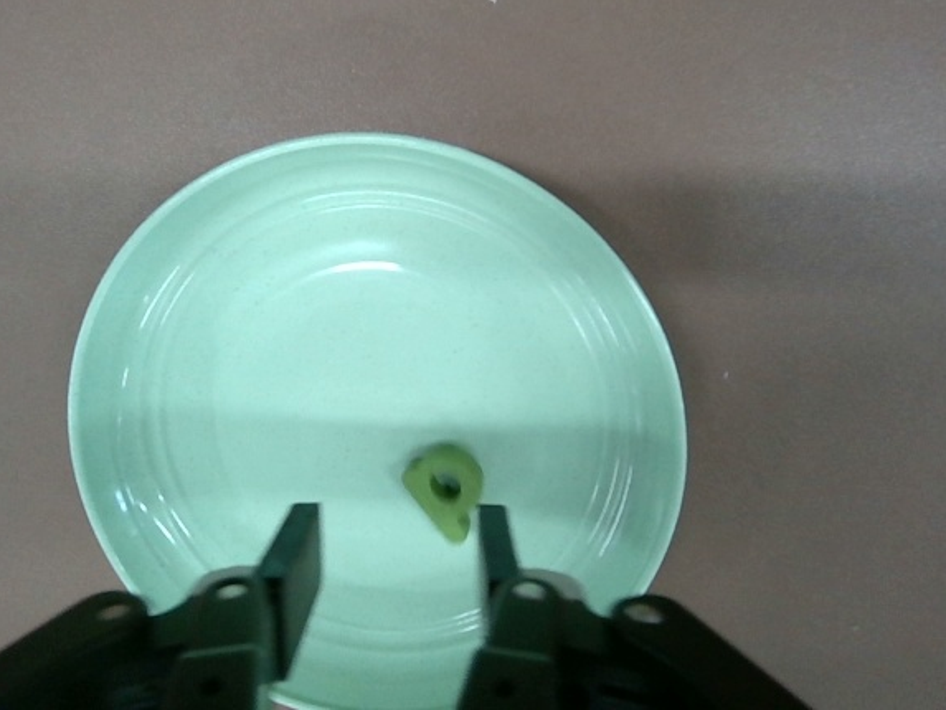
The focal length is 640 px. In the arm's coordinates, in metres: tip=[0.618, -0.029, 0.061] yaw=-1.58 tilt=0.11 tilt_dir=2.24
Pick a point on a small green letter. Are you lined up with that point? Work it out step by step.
Small green letter: at (446, 492)
Spot straight below the gripper: (419, 481)
Offset right in the picture ≈ 0.009 m
Offset up in the picture ≈ -0.005 m
Picture right, in the arm's axes = (cos(yaw), sin(yaw)) = (cos(-1.58), sin(-1.58)) = (-0.009, -1.000)
Picture up, in the arm's axes = (-sin(yaw), cos(yaw)) = (1.000, -0.009)
Move = offset right × picture right + offset up × picture up = 0.009 × (-0.009, -1.000) + (-0.005) × (1.000, -0.009) = (-0.005, -0.009) m
Goal = tip + move = (0.618, -0.029) + (-0.005, -0.009) = (0.613, -0.038) m
Distance to move = √((-0.005)² + (-0.009)²) = 0.010 m
Lined up (within 0.02 m)? 0.010 < 0.02, so yes
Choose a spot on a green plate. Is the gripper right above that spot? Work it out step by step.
Green plate: at (233, 332)
Spot straight below the gripper: (419, 481)
Offset right in the picture ≈ -0.065 m
Offset up in the picture ≈ 0.049 m
Picture right, in the arm's axes = (cos(yaw), sin(yaw)) = (cos(-1.58), sin(-1.58)) = (-0.009, -1.000)
Picture up, in the arm's axes = (-sin(yaw), cos(yaw)) = (1.000, -0.009)
Move = offset right × picture right + offset up × picture up = -0.065 × (-0.009, -1.000) + 0.049 × (1.000, -0.009) = (0.050, 0.065) m
Goal = tip + move = (0.618, -0.029) + (0.050, 0.065) = (0.668, 0.036) m
Distance to move = √(0.050² + 0.065²) = 0.082 m
Lined up (within 0.02 m)? 0.082 ≥ 0.02, so no
